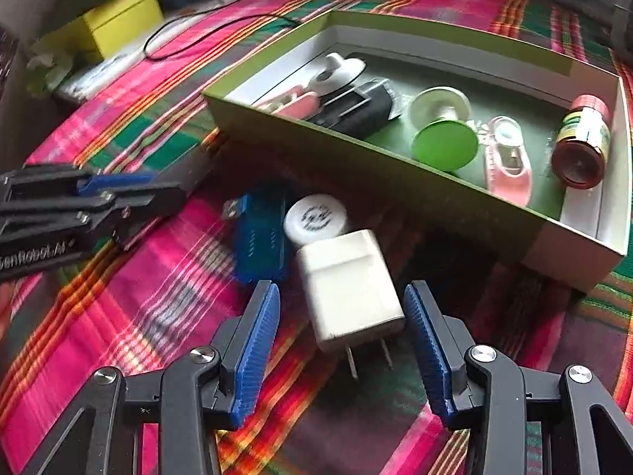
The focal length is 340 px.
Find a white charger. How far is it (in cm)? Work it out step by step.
Pixel: (349, 286)
Edge pixels: (306, 302), (391, 279)
Apparent size = sqrt((391 - 306)^2 + (302 - 279)^2) = 88 px
Real size: about 3.2 cm
Depth = focal length * real size / apparent size = 340 * 3.2 / 88 = 12.4 cm
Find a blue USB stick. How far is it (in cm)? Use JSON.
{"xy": [259, 239], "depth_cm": 14.7}
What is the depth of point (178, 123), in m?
0.245
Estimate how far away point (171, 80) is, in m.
0.304
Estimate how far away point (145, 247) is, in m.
0.169
